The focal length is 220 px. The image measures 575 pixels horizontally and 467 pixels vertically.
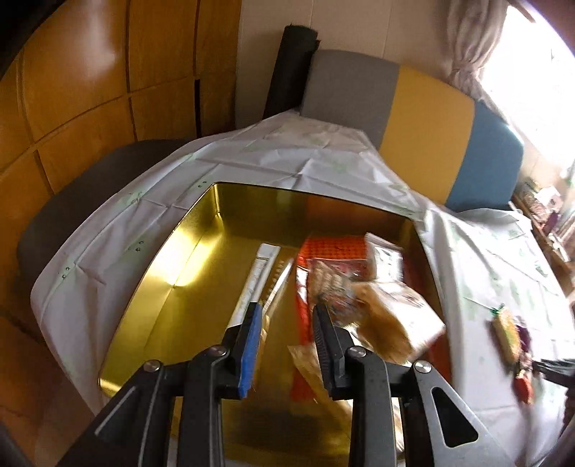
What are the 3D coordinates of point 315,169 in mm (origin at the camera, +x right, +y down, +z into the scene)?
(59, -161, 417)

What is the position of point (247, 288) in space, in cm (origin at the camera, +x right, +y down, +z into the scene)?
(-4.0, 4.0, 22.9)

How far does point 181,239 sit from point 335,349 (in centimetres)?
20.3

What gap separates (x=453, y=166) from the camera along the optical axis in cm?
70.1

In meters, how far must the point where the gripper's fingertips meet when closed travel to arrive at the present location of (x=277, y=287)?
0.10

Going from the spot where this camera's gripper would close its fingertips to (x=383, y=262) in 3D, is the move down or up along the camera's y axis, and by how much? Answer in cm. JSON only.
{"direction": "up", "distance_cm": 2.2}

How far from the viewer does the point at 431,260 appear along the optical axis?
278 millimetres

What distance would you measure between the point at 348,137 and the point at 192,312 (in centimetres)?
69.5

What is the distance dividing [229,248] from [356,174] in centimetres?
32.2

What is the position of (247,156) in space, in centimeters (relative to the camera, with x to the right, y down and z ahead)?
(-8.2, -20.0, 43.8)

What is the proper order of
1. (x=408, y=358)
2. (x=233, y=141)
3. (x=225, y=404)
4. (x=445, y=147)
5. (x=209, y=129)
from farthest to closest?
1. (x=209, y=129)
2. (x=445, y=147)
3. (x=233, y=141)
4. (x=225, y=404)
5. (x=408, y=358)

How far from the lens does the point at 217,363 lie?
68 millimetres

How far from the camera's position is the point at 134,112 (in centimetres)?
54.0

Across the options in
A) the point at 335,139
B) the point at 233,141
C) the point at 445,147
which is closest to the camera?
the point at 233,141

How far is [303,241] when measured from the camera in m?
0.28

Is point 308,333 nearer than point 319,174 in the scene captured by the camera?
Yes

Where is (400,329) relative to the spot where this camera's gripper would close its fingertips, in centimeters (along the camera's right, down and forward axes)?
(8.2, 2.2, 0.5)

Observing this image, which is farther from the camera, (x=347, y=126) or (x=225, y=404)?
(x=347, y=126)

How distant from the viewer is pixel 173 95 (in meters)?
0.67

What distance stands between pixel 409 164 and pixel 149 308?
98.6 cm

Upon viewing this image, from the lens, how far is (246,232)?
11.24 inches

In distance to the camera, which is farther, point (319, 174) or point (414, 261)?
point (319, 174)

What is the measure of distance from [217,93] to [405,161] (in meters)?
1.00

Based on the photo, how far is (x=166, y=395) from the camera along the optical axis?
0.06 m

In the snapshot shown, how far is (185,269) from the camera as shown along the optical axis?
9.33 inches

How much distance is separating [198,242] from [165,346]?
137 millimetres

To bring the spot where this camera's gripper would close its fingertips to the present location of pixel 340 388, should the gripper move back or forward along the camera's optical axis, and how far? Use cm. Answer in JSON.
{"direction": "back", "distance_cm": 6.8}
